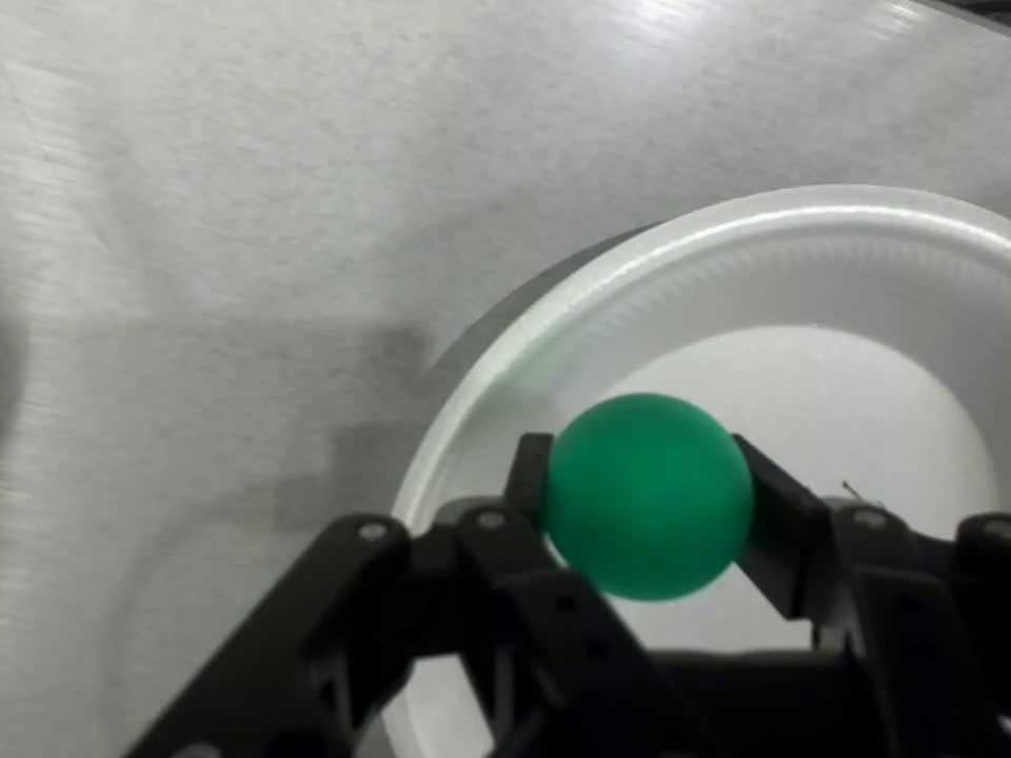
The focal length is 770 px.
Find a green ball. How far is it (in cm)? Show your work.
Pixel: (646, 512)
Edges: (635, 597), (663, 396)
Size in the image = √((663 − 635)² + (597 − 396)²) = 203 px
Actual size ≈ 4.2 cm
Depth = focal length × actual size ÷ size in the image = 770 × 4.2 ÷ 203 = 15.9 cm
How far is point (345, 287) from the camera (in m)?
0.200
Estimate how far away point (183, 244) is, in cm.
19.2
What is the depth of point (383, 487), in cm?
21.6
